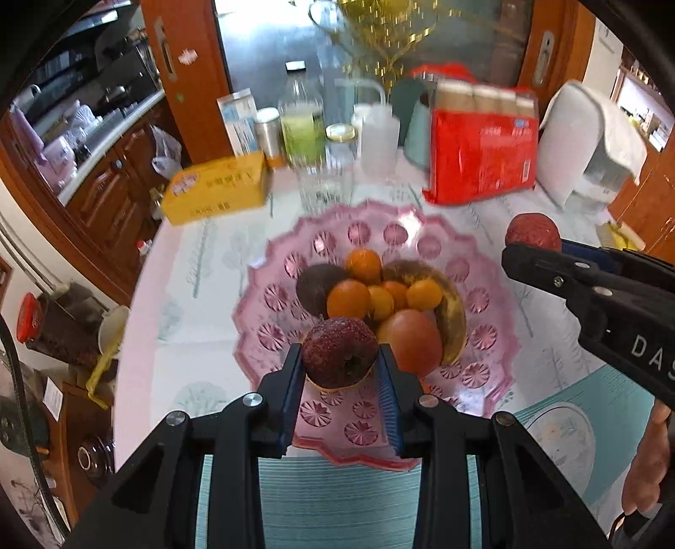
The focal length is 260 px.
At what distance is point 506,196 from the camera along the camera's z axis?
1.342 ft

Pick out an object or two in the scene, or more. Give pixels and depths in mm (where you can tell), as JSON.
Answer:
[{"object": "white appliance", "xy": [586, 143]}, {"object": "yellow box", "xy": [217, 188], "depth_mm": 356}, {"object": "apple", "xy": [411, 338], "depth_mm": 215}, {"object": "pink glass fruit bowl", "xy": [274, 338]}, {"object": "dark red lychee", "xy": [339, 352], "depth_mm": 101}, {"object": "red package", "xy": [481, 160], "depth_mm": 320}]

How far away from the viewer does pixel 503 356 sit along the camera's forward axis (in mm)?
205

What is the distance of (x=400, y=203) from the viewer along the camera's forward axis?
1.285ft

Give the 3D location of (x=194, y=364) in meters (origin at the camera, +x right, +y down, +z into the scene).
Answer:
(-0.170, 0.094, 0.270)

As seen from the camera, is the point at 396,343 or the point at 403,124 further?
the point at 403,124

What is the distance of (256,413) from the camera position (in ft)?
0.237

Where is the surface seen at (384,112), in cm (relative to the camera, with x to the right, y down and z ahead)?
(7.6, -27.0, 33.4)

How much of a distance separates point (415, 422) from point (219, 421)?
0.199ft

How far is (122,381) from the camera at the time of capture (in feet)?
0.825

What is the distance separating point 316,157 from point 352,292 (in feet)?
0.958

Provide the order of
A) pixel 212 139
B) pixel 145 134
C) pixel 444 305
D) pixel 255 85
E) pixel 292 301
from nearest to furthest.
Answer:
pixel 444 305
pixel 292 301
pixel 255 85
pixel 212 139
pixel 145 134

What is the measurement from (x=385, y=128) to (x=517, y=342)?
350mm

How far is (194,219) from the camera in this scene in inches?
15.14

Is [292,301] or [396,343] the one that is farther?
[292,301]

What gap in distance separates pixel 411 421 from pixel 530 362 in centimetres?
29.9

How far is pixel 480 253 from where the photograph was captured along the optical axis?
10.11 inches

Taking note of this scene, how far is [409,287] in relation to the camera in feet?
0.815
